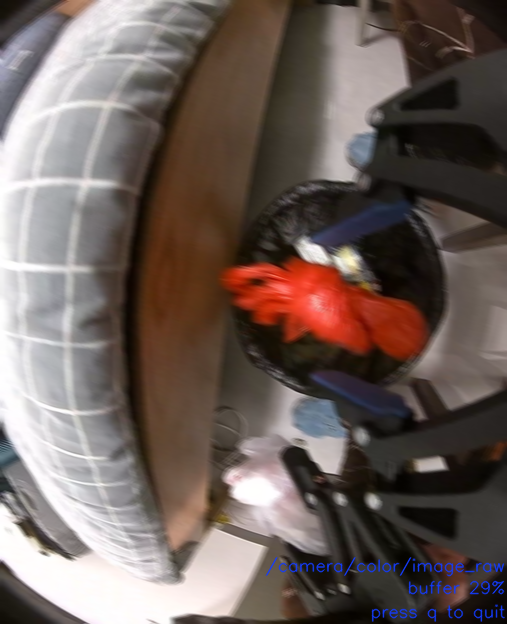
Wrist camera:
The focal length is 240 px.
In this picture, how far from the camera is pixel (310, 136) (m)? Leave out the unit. 0.481
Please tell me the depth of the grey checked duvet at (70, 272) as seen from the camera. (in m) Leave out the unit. 0.104
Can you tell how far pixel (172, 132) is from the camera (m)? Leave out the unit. 0.147
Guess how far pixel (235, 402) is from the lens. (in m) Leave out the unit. 0.656
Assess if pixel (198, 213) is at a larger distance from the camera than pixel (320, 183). No.
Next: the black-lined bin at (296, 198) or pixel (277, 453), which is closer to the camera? pixel (277, 453)
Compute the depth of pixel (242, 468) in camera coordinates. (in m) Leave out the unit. 0.139
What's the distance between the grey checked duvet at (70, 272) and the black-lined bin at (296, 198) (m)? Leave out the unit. 0.263
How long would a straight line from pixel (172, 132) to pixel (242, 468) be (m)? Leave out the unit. 0.257
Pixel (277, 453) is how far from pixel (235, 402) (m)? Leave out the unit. 0.544
